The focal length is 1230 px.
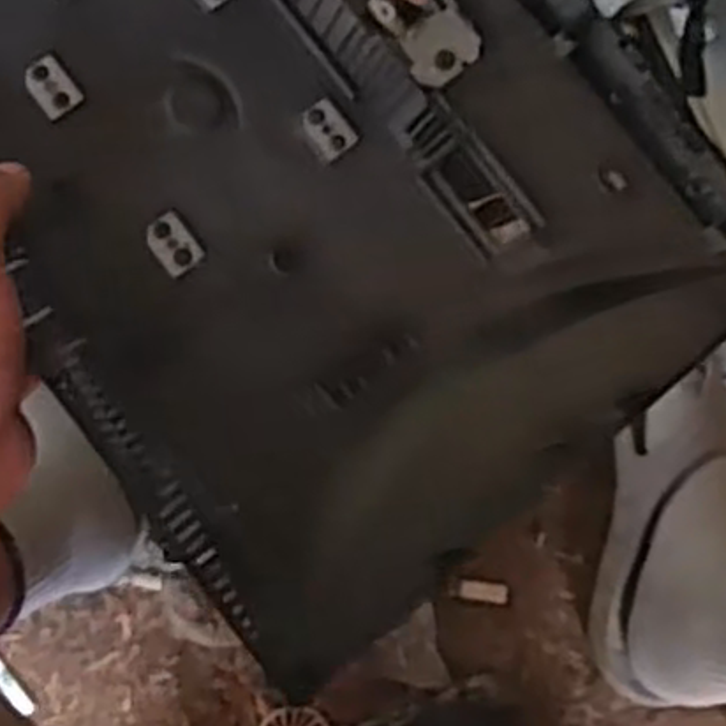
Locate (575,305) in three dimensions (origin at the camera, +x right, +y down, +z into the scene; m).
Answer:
(0.078, -0.022, 0.459)

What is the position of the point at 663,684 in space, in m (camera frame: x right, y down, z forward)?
(0.181, 0.194, 0.779)

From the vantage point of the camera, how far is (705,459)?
2.538 feet

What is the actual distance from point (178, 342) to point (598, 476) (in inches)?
17.64

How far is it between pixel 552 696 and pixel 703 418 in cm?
20.9

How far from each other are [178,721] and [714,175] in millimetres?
534

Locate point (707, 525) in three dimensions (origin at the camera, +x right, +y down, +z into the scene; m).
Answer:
(0.203, 0.095, 0.756)

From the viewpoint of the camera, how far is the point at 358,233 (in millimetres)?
469

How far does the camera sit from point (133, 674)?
32.30 inches

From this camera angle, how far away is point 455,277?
0.465 m

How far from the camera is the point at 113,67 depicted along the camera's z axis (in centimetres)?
45.5

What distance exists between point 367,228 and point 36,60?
0.461ft

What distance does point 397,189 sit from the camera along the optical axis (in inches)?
18.62

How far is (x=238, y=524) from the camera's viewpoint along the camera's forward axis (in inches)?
17.09

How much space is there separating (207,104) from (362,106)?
2.36 inches

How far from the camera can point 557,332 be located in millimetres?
457

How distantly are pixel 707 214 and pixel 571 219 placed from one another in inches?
2.17

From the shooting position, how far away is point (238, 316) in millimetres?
455
